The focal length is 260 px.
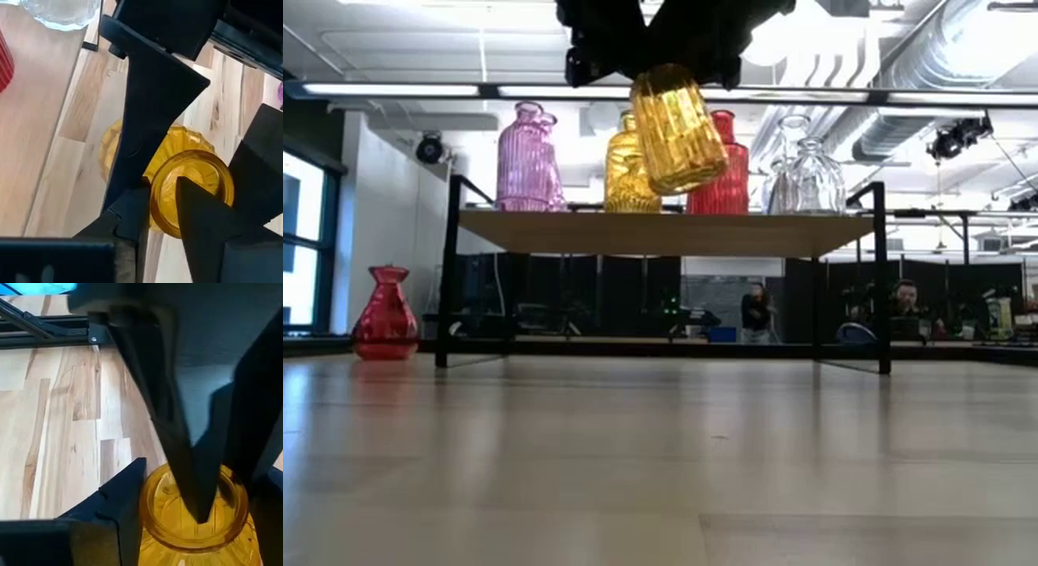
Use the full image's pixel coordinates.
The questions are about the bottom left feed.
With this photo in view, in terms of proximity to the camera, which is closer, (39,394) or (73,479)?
(73,479)

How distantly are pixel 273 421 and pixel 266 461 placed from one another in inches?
0.62

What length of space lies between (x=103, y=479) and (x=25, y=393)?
0.21 m

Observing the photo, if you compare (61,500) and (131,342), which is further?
(61,500)

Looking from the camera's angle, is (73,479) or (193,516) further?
(73,479)

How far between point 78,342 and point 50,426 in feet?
0.63

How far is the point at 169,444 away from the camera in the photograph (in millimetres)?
76

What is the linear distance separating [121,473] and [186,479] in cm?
2.4

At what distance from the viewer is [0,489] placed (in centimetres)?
35.7

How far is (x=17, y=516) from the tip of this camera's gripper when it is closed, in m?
0.30

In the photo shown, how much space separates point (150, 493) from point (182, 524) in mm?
15

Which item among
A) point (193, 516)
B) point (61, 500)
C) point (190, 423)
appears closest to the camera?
point (190, 423)

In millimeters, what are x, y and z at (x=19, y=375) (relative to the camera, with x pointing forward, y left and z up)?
(476, 214, 87)

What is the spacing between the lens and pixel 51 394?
44.8cm

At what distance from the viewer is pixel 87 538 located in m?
0.05

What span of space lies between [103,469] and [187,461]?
30.9 centimetres

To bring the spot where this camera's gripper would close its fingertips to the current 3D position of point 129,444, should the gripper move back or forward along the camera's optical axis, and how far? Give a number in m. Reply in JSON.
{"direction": "forward", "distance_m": 0.279}

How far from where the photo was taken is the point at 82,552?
0.152ft

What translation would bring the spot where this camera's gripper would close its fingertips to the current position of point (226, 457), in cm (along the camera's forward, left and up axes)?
(-1.7, -0.8, 0.7)

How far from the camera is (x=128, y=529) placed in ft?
0.24

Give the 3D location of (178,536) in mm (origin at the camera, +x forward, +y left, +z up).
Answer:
(77, -11, -34)

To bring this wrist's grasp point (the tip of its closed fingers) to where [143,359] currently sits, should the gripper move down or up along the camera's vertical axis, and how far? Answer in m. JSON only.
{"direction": "up", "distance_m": 0.038}

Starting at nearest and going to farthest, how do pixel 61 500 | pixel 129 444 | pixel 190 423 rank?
pixel 190 423, pixel 61 500, pixel 129 444

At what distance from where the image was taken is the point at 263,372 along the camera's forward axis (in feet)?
0.23

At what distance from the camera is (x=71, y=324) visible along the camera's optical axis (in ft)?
1.72

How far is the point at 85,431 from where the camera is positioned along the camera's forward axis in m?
0.40

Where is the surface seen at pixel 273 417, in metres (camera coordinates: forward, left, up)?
(0.071, -0.039, 0.002)
